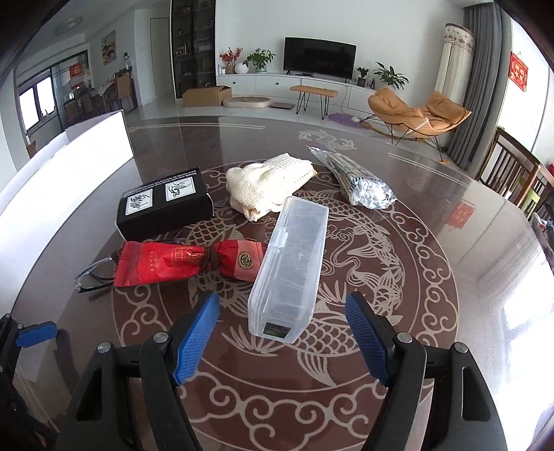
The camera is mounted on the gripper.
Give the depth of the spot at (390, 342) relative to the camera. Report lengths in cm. 6.8
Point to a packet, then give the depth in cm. (187, 260), 14.3 cm
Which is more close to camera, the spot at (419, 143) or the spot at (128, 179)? spot at (128, 179)
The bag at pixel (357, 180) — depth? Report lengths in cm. 22.4
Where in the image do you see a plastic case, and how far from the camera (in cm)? (289, 271), 11.3 cm
